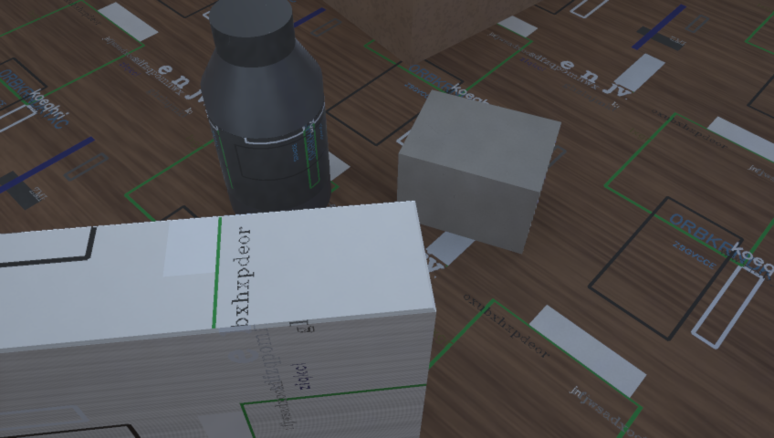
The bottle @ (266,109) is how far from the block @ (475,169)?
roughly 0.087 meters
how wide would u say the block @ (475,169) is
roughly 0.060 meters
How far from the camera would you say the block @ (475,169) is?
roughly 0.266 meters
